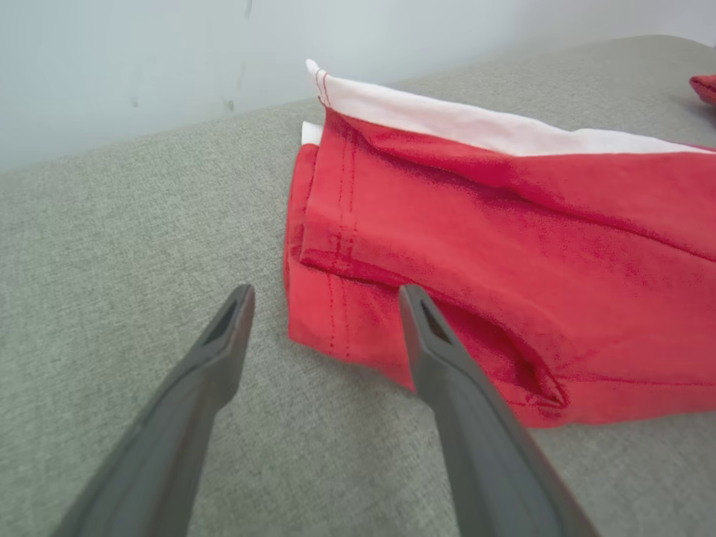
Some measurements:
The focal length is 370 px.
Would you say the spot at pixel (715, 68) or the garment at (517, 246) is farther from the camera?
the spot at pixel (715, 68)
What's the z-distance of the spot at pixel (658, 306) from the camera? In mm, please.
145 mm
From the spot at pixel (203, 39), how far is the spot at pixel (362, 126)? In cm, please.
20.0 cm
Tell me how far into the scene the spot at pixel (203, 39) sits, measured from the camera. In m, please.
0.283 m
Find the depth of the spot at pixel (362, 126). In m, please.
0.189 m
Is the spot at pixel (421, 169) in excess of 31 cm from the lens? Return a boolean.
false
